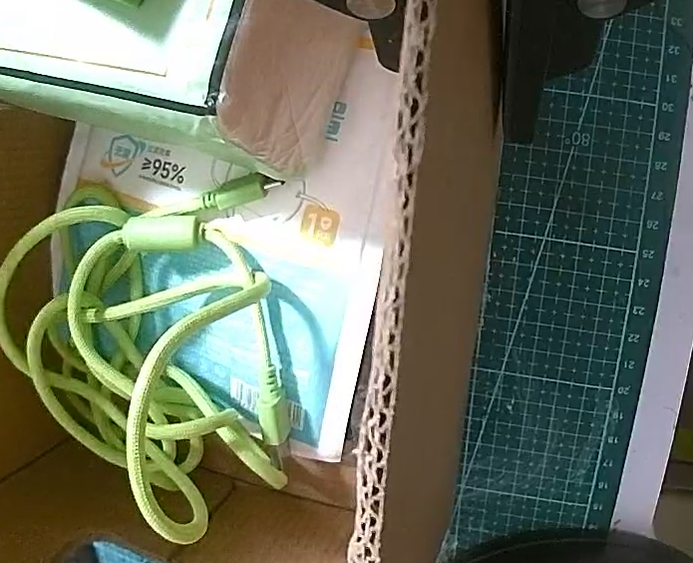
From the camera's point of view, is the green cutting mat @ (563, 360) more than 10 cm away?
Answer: yes
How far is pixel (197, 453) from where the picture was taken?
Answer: approx. 25.9 cm
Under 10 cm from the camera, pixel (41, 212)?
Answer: no
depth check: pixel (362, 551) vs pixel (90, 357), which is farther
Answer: pixel (90, 357)
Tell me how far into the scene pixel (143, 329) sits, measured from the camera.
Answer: approx. 25.5 cm
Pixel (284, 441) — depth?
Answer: approx. 25.0 cm
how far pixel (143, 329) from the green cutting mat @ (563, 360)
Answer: approx. 17.5 cm
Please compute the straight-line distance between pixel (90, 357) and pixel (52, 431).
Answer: approx. 7.4 cm
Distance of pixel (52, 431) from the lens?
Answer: approx. 26.3 cm
